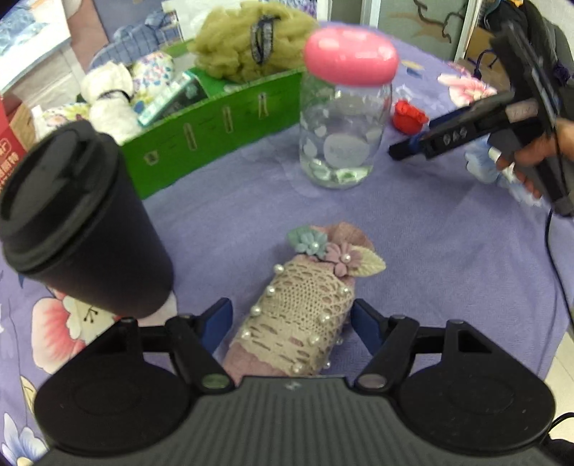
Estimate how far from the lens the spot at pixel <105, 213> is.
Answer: 9.2 cm
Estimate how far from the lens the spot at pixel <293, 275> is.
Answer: 14.2 cm
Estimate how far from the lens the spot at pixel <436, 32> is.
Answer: 69.6 cm
